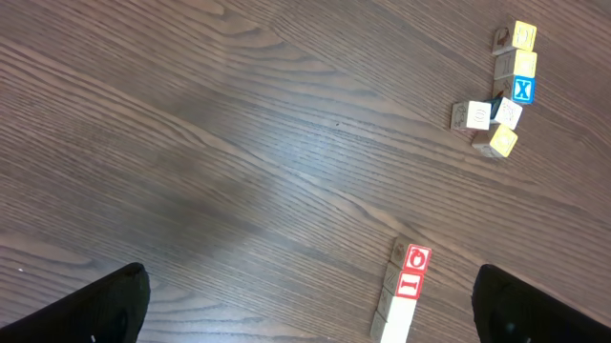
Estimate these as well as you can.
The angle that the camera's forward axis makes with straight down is 13 degrees.
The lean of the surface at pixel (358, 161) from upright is 90 degrees.
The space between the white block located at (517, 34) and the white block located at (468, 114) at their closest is 0.074 m.
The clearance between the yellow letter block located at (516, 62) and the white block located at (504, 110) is 0.028 m.
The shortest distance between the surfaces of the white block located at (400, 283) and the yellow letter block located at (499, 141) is 0.166 m.
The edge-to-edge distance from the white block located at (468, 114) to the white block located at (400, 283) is 0.173 m.
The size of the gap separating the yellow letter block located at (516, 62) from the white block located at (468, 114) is 0.048 m.
